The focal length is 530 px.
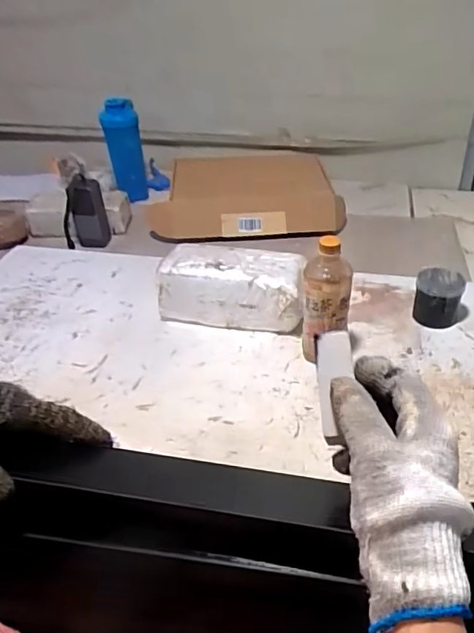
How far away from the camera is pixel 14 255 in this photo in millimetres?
1226

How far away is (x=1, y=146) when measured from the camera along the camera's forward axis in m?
1.922

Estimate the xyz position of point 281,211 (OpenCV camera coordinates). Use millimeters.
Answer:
(104, -229, 1229)

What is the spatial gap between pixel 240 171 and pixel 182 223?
0.197 m

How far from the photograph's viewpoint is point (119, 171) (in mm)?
1476

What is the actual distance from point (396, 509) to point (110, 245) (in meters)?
1.151

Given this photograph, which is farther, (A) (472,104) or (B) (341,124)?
(B) (341,124)

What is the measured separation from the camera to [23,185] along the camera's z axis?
1.639m

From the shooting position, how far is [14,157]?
1928 mm

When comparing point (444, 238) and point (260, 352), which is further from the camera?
point (444, 238)

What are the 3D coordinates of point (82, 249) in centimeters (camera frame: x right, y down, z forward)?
(-32.7, -13.6, 123.7)

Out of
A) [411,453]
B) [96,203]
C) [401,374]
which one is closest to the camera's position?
[411,453]

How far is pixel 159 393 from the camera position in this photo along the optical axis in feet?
2.617

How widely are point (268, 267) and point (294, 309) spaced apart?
8.0 centimetres

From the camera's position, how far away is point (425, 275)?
2.928 feet

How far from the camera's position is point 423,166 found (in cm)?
143.8

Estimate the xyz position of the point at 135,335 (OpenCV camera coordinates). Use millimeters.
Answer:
(-169, 37, 950)

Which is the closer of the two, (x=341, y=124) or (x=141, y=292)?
(x=141, y=292)

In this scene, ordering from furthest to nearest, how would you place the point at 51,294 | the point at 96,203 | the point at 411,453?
the point at 96,203 > the point at 51,294 > the point at 411,453

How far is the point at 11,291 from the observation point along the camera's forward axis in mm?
1100

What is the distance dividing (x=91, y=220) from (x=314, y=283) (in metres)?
0.646

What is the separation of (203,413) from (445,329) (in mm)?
451

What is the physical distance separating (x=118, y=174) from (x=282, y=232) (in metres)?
0.500
